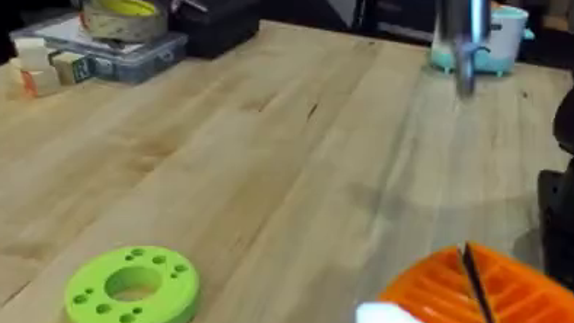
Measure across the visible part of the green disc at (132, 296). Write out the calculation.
Real span ≈ 8.5 cm
Opposite edges: (66, 296), (196, 296)
Span in pixels = 196 - 66 = 130 px
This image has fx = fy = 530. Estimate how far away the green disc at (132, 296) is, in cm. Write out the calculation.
Depth = focal length × real span / span in pixels = 530 × 8.5 / 130 = 34.7 cm
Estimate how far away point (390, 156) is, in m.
0.591
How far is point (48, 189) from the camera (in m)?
0.484
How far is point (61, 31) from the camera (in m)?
0.717
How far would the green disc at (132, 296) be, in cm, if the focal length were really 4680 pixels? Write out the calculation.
Depth = focal length × real span / span in pixels = 4680 × 8.5 / 130 = 306.0 cm
